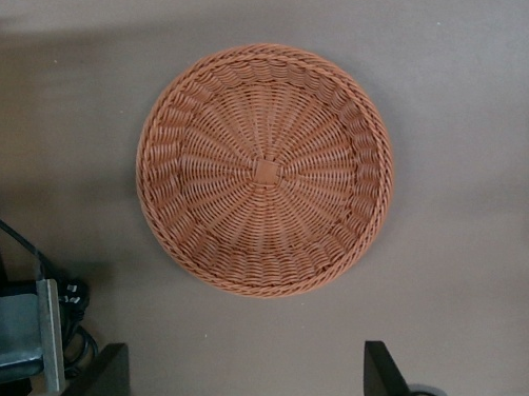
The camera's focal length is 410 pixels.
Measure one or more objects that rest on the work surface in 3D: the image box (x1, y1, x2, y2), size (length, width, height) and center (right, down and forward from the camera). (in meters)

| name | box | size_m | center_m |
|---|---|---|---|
| round wicker basket | [137, 44, 393, 297] | [0.283, 0.279, 0.059] | [0.002, -0.028, 0.489] |

